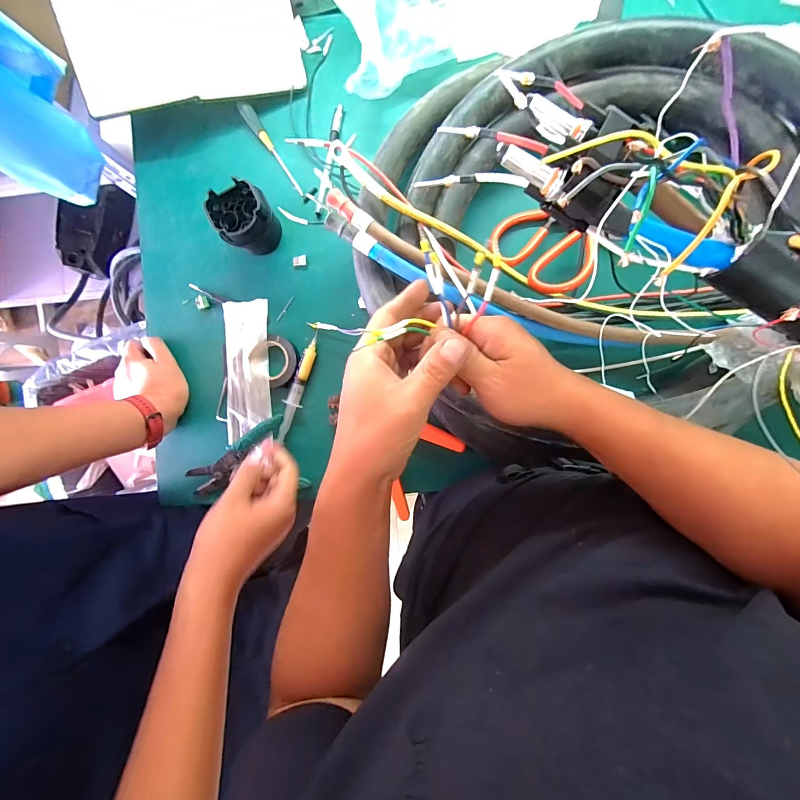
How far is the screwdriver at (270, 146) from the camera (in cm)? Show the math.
Edge pixels: (238, 102), (306, 198)
Physical span across the view ≈ 15.9 cm
Span in the image = √((306 - 238)² + (198 - 102)²) = 118 px
Focal length ≈ 370 px
Depth = focal length × physical span / span in the image = 370 × 15.9 / 118 = 49.9 cm
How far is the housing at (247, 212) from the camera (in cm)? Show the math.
Edge pixels: (232, 179), (276, 249)
Physical span across the view ≈ 10.7 cm
Span in the image = √((276 - 232)² + (249 - 179)²) = 83 px
Depth = focal length × physical span / span in the image = 370 × 10.7 / 83 = 47.7 cm
